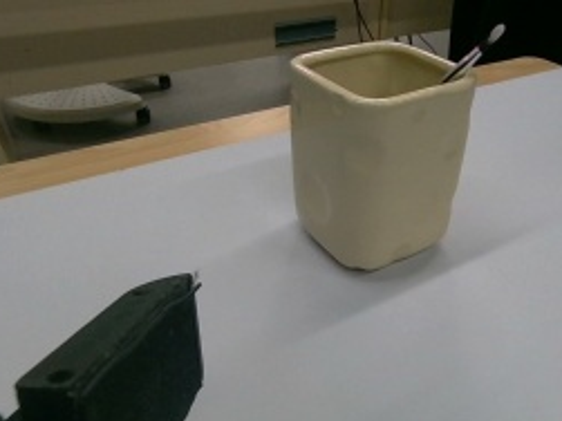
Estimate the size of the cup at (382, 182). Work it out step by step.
True span ≈ 13.2 cm
Edges: (382, 43), (382, 265)
Span in pixels = 265 − 43 = 222 px
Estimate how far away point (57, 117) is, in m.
1.624
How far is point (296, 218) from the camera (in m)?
0.334
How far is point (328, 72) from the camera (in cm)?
27.7
